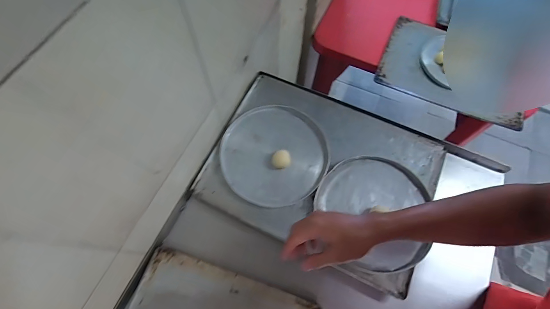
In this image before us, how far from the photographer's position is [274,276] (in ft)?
1.771

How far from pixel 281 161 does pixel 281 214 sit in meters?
0.110

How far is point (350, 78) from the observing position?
1.685 m

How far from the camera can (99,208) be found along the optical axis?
1.173ft

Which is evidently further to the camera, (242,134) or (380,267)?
(242,134)

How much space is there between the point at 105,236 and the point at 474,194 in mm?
533

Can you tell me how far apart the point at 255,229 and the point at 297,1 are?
61.8cm

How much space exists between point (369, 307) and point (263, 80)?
0.528 metres

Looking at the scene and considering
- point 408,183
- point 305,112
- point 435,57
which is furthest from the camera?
point 435,57

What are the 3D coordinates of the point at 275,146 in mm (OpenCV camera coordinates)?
(1, -18, 604)

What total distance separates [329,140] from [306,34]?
1.810ft

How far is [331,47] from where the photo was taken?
4.746ft

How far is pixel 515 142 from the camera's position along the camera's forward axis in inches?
59.88

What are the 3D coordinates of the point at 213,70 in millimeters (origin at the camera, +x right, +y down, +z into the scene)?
(-107, -146, 483)

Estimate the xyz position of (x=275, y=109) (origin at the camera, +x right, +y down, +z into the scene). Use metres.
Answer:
(0.001, -0.103, 0.632)

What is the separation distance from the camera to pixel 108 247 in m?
0.402

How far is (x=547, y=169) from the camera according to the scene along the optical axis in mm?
1531

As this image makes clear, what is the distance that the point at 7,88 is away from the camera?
20.1cm

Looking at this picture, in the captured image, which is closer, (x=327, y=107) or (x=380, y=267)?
(x=380, y=267)

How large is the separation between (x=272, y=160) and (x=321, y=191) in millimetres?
122

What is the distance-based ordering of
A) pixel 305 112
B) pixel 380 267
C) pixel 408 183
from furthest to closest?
1. pixel 305 112
2. pixel 408 183
3. pixel 380 267

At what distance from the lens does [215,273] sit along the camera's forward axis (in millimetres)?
523

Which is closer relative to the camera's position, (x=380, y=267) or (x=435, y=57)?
(x=380, y=267)
